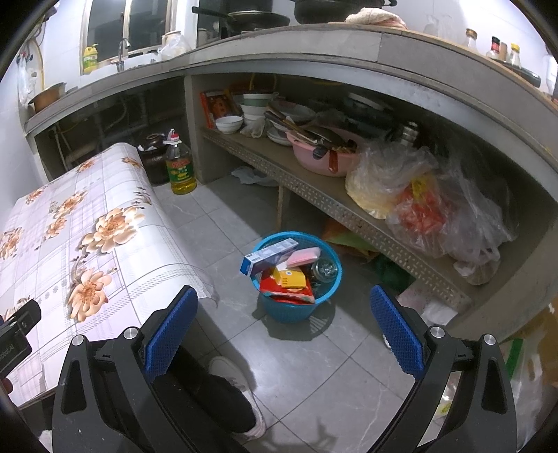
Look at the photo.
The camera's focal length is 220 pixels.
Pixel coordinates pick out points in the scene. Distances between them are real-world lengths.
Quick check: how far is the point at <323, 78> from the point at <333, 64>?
Approximately 1.7in.
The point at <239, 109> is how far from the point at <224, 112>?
Approximately 4.6in.
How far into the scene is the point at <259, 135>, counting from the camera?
Approximately 31.1in.
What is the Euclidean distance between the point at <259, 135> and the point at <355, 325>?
Approximately 31.0in.
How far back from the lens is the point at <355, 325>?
Approximately 25.2in.
